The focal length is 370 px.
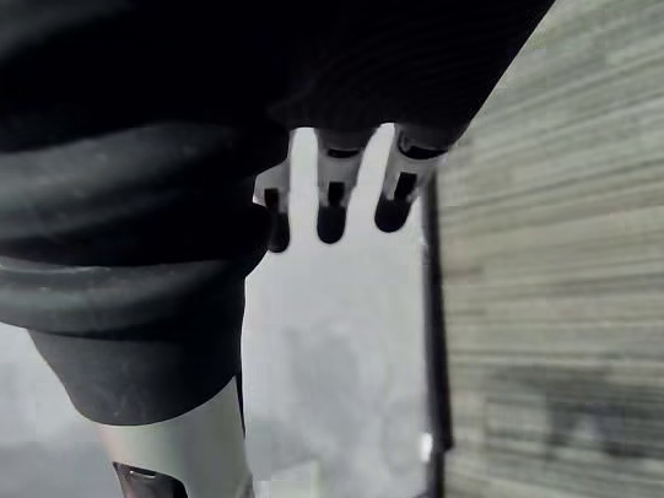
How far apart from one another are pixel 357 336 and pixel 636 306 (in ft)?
1.213

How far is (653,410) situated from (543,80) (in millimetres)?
497

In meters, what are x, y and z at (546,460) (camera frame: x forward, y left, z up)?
(0.556, -0.318, -0.315)

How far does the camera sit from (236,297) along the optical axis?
67 millimetres

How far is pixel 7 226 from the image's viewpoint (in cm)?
4.4

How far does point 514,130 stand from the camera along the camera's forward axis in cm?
65.3

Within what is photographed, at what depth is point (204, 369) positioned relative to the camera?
6.4 centimetres

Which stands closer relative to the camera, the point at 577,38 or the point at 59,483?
the point at 59,483

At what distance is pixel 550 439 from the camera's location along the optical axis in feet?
1.831

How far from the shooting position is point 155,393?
0.059 metres

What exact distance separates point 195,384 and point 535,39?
2.524ft

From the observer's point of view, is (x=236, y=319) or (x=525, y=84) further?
(x=525, y=84)

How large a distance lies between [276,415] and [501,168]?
535 mm

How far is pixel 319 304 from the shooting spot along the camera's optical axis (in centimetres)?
45.6

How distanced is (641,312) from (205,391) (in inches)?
24.69

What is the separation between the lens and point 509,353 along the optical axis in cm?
61.2

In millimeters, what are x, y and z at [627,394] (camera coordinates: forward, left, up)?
(512, -392, -194)

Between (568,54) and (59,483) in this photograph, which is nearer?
(59,483)

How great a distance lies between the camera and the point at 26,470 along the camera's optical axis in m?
0.217

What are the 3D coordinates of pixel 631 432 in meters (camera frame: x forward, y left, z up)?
(0.501, -0.392, -0.242)

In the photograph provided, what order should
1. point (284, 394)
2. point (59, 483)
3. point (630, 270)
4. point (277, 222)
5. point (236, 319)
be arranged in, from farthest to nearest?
1. point (630, 270)
2. point (284, 394)
3. point (59, 483)
4. point (277, 222)
5. point (236, 319)

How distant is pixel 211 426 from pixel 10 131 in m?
0.057

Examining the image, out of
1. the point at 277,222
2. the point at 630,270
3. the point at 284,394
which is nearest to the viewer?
the point at 277,222
